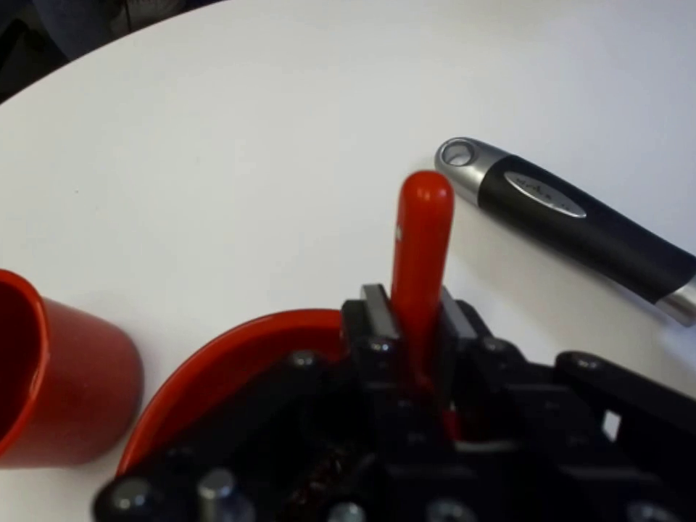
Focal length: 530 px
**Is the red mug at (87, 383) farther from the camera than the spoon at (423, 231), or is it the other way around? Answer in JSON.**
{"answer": "red mug"}

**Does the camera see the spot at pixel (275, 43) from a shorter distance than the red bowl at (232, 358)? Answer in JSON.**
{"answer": false}

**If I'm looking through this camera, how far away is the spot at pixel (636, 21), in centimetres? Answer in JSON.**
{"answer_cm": 28.2}

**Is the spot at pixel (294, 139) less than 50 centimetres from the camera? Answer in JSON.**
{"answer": true}

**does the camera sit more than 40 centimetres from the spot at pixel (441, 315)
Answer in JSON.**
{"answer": false}

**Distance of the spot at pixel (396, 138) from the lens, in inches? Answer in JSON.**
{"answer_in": 11.7}

